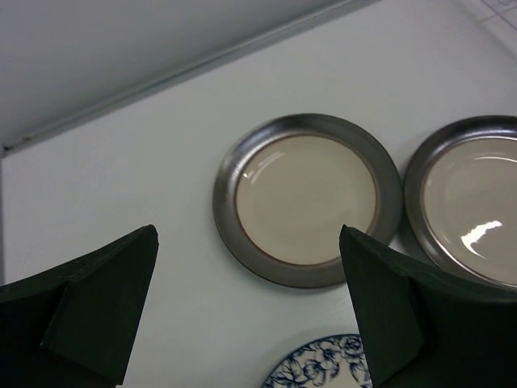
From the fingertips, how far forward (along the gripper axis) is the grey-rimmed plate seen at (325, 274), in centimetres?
7.1 centimetres.

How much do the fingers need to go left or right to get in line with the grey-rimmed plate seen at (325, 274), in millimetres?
Right: 76 millimetres.

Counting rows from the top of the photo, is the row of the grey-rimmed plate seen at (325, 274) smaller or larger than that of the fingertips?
Larger.

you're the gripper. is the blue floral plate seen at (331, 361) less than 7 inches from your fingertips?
Nope.

